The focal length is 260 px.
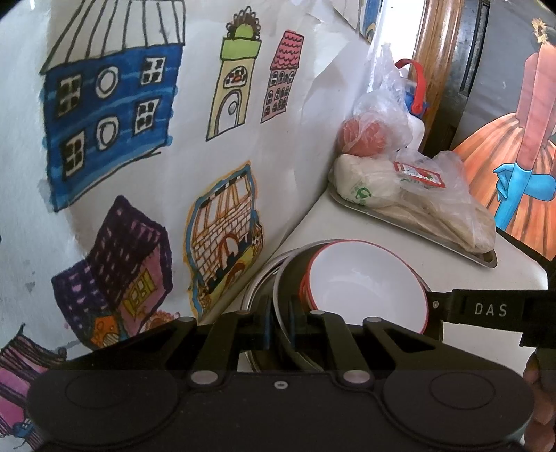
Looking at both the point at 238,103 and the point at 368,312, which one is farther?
the point at 368,312

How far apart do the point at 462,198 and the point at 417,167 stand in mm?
82

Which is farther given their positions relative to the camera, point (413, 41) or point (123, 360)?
point (413, 41)

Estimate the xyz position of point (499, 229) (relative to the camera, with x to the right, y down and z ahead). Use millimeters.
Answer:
(722, -33, 628)

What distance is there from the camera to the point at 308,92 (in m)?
0.194

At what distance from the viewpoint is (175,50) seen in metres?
0.068

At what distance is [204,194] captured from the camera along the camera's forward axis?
5.14 inches

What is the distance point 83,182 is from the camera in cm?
6.0

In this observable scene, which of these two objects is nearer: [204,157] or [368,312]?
[204,157]

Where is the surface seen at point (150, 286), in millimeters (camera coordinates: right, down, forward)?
(-62, 22, 112)

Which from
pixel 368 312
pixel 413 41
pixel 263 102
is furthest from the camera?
pixel 413 41

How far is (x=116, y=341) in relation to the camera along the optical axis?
0.094 meters

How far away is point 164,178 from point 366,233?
0.279 metres

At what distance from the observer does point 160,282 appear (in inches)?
4.71

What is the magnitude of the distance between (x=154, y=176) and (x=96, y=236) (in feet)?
0.109

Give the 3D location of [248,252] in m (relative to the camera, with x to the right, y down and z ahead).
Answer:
(-0.024, 0.010, 0.195)

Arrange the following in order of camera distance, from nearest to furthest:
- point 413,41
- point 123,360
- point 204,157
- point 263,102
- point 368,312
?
point 123,360, point 204,157, point 263,102, point 368,312, point 413,41

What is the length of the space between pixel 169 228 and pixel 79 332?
0.206 ft

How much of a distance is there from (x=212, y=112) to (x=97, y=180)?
6.2 centimetres

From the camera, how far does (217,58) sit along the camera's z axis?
8.8 centimetres

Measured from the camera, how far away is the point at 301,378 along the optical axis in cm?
5.8

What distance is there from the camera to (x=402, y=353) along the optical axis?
6.7cm

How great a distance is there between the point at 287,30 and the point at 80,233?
0.148 meters
